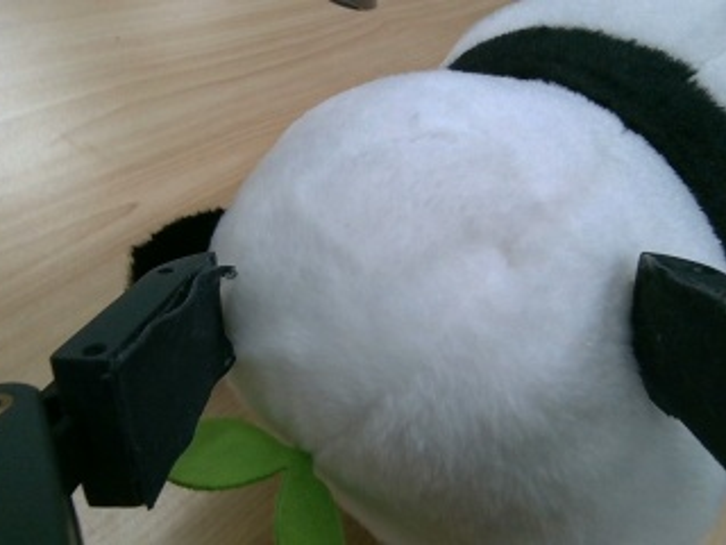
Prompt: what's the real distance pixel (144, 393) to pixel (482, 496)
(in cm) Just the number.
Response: 6.5

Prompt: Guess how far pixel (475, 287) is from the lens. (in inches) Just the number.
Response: 3.7

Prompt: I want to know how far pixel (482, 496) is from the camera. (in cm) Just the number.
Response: 9.5

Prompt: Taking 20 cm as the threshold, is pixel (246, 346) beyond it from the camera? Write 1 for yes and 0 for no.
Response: 0

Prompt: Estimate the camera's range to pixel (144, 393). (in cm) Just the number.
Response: 7.1

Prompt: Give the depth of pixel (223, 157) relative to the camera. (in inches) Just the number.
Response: 9.1

